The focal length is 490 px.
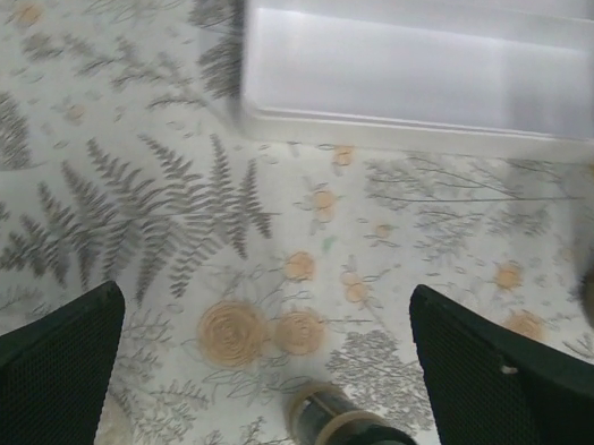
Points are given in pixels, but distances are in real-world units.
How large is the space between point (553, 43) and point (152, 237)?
0.300 meters

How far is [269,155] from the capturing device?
301mm

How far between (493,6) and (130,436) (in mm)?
341

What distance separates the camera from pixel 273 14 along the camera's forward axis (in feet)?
1.021

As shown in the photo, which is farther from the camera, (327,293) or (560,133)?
(560,133)

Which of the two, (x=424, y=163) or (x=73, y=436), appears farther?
(x=424, y=163)

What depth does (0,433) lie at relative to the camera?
0.261ft

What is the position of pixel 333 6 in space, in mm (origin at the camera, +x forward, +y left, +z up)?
(310, -23, 136)

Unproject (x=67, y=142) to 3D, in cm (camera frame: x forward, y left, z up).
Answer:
(27.9, 13.4, 4.7)

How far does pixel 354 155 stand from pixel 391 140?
0.026m

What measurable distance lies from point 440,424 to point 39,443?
9.5cm

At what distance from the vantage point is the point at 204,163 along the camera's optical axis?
293mm

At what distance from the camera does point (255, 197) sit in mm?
296

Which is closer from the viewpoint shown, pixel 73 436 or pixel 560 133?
pixel 73 436

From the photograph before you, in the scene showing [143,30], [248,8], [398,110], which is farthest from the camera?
[398,110]

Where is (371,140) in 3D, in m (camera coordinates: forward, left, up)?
(0.299, -0.045, 0.049)

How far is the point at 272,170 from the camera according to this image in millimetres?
300

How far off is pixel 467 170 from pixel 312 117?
4.70 inches

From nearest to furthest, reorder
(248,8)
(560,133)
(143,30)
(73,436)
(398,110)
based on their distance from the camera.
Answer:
(73,436) → (248,8) → (143,30) → (398,110) → (560,133)

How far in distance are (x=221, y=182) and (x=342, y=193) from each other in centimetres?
7.5

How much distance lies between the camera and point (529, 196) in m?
0.332

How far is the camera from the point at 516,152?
318mm

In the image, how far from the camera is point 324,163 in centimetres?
30.8
